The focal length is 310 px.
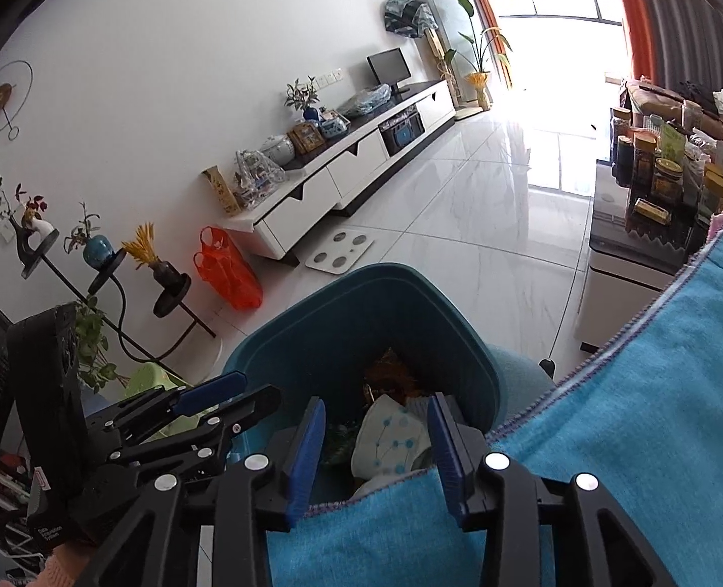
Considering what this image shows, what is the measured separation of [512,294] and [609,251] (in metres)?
0.513

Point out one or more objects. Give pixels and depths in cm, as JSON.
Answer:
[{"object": "blue towel", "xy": [626, 433], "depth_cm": 7.4}]

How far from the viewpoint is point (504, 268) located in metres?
1.071

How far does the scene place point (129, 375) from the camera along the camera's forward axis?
3.930ft

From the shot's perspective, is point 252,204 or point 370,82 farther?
point 370,82

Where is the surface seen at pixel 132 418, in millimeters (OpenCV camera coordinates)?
(-140, 70, 140)

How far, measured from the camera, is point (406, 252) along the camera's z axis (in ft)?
4.339

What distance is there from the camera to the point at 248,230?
134.2cm

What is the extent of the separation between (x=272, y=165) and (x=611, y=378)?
163.1 cm

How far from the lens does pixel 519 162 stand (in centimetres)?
158.0

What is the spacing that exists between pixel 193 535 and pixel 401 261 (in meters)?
1.264

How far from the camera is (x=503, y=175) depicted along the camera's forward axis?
1524 millimetres

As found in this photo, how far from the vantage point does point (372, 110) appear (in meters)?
1.812

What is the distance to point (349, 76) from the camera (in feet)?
5.986

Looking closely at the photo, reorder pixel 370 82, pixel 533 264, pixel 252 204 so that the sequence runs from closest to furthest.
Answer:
pixel 533 264 < pixel 252 204 < pixel 370 82

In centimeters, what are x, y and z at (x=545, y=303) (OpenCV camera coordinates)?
(60.3, 2.0, 90.0)

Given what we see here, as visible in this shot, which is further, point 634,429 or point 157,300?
point 157,300

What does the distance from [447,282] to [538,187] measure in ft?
2.696
